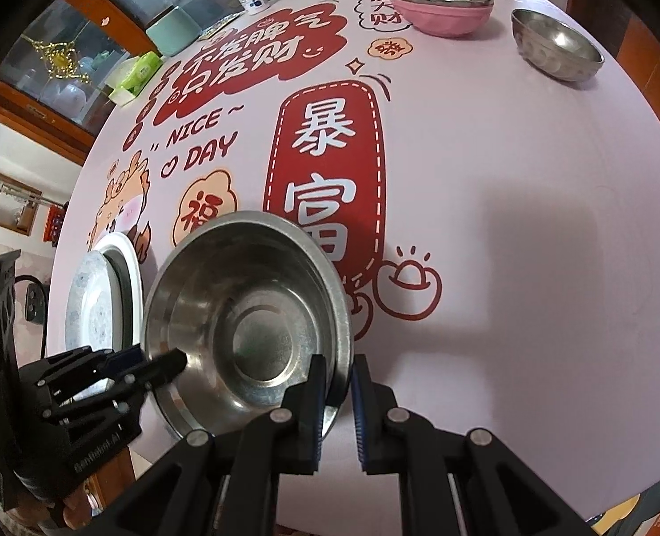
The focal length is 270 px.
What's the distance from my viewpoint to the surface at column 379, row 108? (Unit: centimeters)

~20.5 centimeters.

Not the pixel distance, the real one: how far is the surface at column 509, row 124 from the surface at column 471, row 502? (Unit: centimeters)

~25.0 centimeters.

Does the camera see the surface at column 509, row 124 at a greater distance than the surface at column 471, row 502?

Yes.

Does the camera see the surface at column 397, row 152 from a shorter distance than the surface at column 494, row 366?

No.

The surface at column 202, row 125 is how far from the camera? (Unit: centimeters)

~27.6 centimeters.

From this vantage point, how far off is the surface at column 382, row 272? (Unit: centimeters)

~17.1 centimeters.

